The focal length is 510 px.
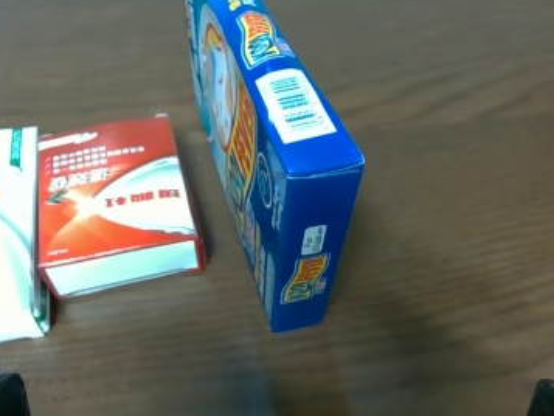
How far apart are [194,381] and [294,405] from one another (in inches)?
1.72

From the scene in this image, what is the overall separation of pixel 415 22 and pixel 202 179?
0.230 m

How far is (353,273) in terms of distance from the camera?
24.9 centimetres

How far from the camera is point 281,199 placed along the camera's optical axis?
0.552ft

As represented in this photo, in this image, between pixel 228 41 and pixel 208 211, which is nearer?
pixel 228 41

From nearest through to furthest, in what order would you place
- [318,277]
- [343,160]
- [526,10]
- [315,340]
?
[343,160] < [318,277] < [315,340] < [526,10]

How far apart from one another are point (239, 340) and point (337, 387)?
48mm

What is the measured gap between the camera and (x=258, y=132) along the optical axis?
0.591 feet

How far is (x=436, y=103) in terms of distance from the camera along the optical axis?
1.109 feet

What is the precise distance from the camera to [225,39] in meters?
0.206

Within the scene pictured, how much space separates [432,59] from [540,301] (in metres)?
0.202

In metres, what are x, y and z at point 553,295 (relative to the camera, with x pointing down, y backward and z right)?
(0.043, -0.241, 0.134)

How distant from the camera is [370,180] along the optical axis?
291 millimetres

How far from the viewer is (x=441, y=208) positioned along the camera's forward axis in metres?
0.277

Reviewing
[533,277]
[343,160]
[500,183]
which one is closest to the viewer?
[343,160]

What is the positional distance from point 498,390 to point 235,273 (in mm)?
130

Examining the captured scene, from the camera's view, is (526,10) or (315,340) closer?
(315,340)

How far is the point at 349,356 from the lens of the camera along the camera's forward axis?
220 mm

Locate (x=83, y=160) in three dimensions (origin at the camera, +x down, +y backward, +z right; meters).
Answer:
(-0.024, -0.255, -0.098)

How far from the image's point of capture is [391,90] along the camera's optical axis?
0.347 meters

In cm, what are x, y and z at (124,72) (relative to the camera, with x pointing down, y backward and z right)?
(-9.5, -36.0, -10.7)

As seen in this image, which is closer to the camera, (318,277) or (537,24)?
(318,277)

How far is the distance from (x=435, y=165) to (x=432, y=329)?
0.110 m
